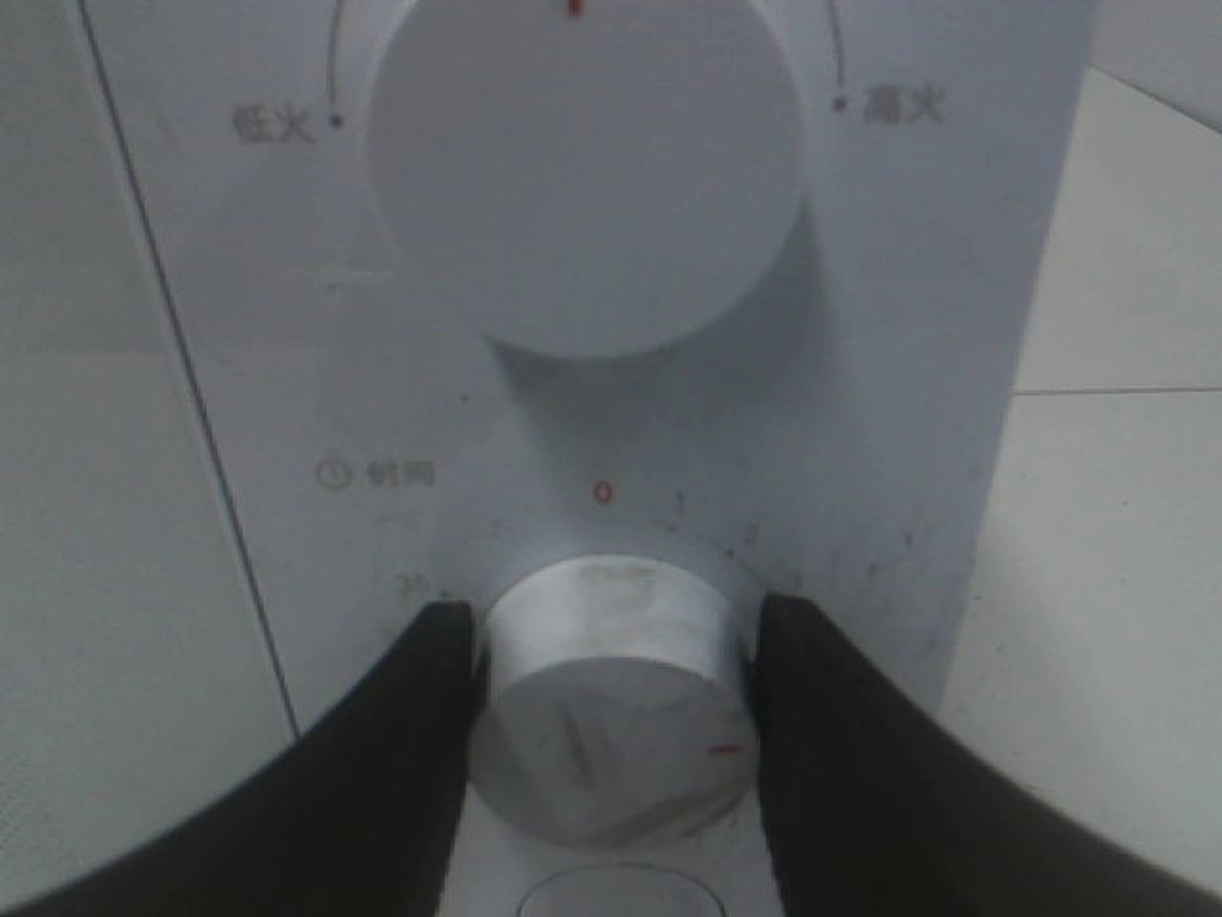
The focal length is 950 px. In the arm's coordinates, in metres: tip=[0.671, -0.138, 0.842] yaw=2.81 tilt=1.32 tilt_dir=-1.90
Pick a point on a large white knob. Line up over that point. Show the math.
Large white knob: at (583, 172)
Where the gripper would land: (611, 668)
Error right in the image: about -0.003 m
Error up in the image: about -0.003 m
Image right, in the arm's axes = (cos(yaw), sin(yaw)) = (cos(2.81), sin(2.81)) = (-0.946, 0.326)
Image up, in the arm's axes = (-sin(yaw), cos(yaw)) = (-0.326, -0.946)
Move = error right * image right + error up * image up = -0.003 * (-0.946, 0.326) + (-0.003) * (-0.326, -0.946) = (0.004, 0.002) m
Goal = tip + move = (0.671, -0.138) + (0.004, 0.002) = (0.675, -0.136) m
Distance to move = sqrt(0.004^2 + 0.002^2) = 0.004 m
Lined up before the move (within 0.02 m)? 0.004 < 0.02, so yes
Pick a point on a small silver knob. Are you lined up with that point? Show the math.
Small silver knob: at (608, 709)
Where the gripper would land: (611, 668)
Error right in the image: about 0.000 m
Error up in the image: about -0.009 m
Image right, in the arm's axes = (cos(yaw), sin(yaw)) = (cos(2.81), sin(2.81)) = (-0.946, 0.326)
Image up, in the arm's axes = (-sin(yaw), cos(yaw)) = (-0.326, -0.946)
Move = error right * image right + error up * image up = 0.000 * (-0.946, 0.326) + (-0.009) * (-0.326, -0.946) = (0.003, 0.009) m
Goal = tip + move = (0.671, -0.138) + (0.003, 0.009) = (0.674, -0.129) m
Distance to move = sqrt(0.003^2 + 0.009^2) = 0.009 m
Lined up (within 0.02 m)? 0.009 < 0.02, so yes
